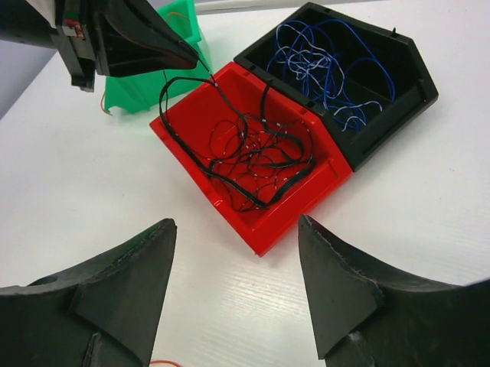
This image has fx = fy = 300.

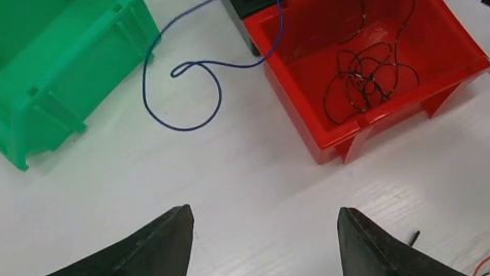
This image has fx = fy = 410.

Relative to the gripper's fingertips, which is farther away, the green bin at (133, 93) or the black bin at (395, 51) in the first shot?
green bin
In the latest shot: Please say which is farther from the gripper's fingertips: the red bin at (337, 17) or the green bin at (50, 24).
green bin
